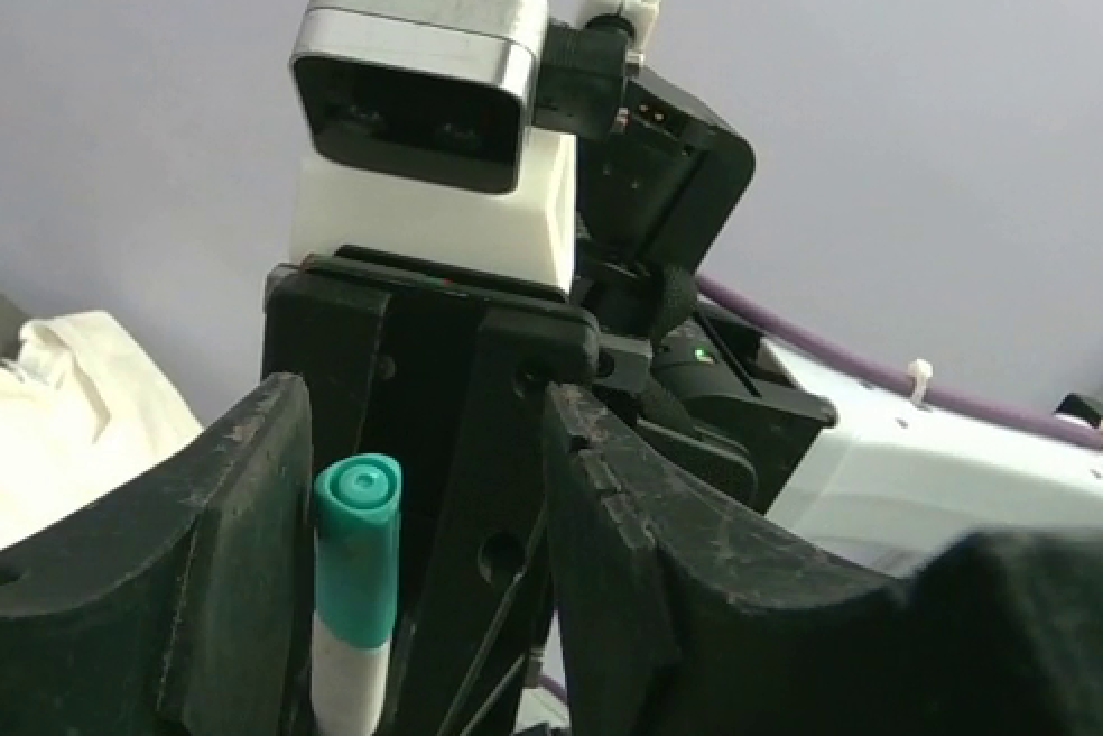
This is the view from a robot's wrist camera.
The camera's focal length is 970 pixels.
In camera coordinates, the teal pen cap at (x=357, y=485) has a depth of 13 centimetres.
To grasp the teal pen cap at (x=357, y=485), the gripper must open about 1 centimetre.
